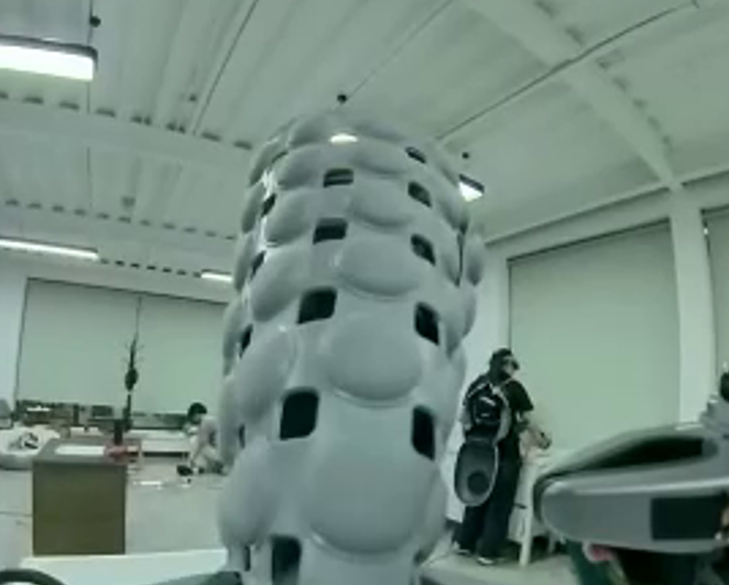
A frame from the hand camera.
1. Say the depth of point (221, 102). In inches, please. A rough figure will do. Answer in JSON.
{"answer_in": 91}
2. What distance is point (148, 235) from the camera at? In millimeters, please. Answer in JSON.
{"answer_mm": 3998}
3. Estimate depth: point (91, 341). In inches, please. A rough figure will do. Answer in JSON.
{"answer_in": 162}
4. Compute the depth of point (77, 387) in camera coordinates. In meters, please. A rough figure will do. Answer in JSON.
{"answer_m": 3.94}
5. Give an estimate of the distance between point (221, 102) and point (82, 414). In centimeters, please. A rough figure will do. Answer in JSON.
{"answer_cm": 385}
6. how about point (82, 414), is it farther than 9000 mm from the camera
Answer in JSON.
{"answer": false}
